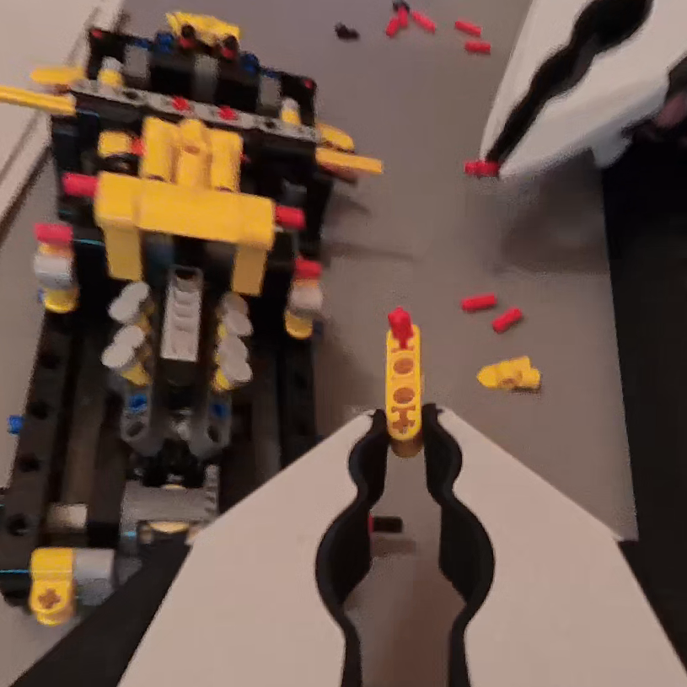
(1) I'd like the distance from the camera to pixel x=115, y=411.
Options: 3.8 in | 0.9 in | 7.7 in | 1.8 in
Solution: 7.7 in
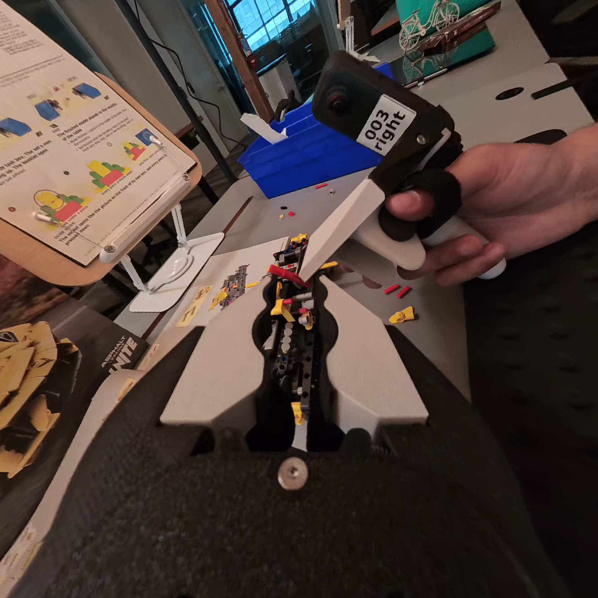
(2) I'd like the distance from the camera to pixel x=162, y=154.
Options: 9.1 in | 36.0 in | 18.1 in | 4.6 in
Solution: 18.1 in
